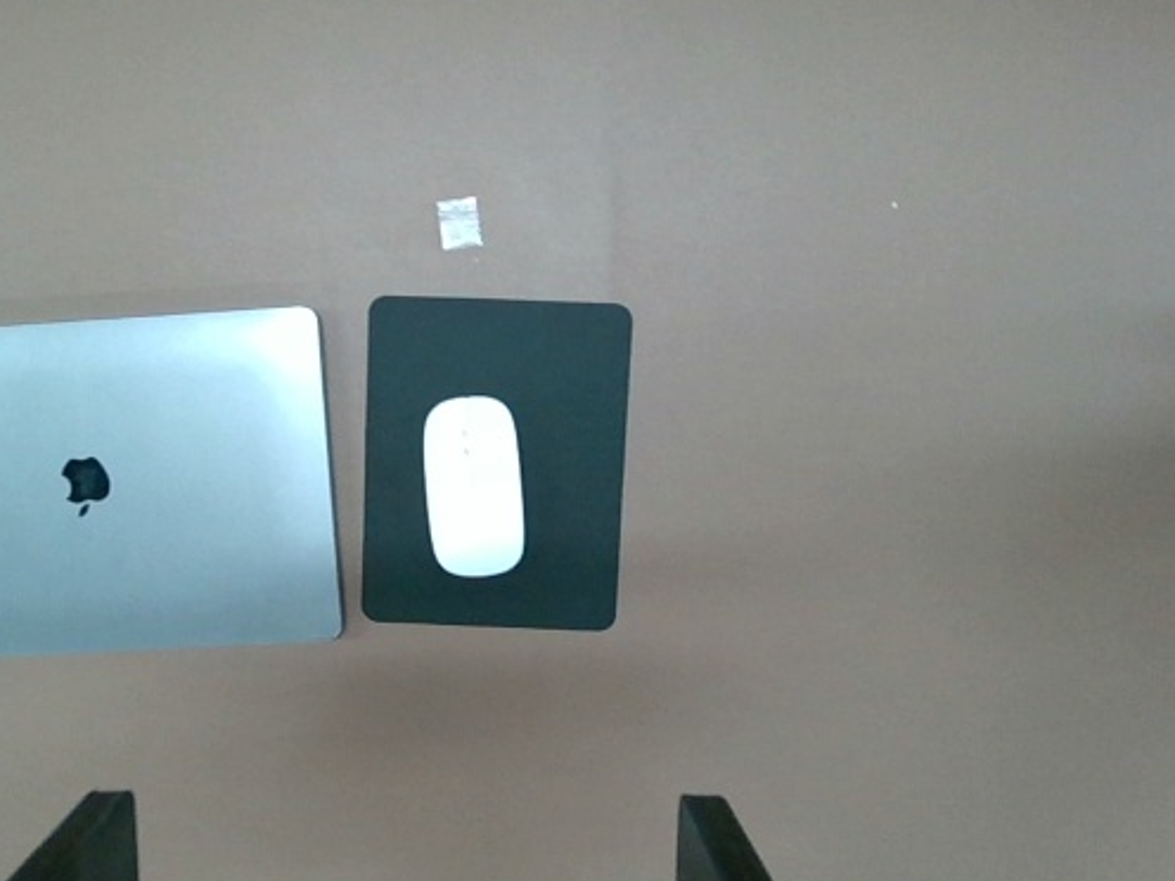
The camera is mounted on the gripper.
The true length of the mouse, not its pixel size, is 11 cm.
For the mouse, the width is 6 cm.
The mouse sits 56 cm from the camera.
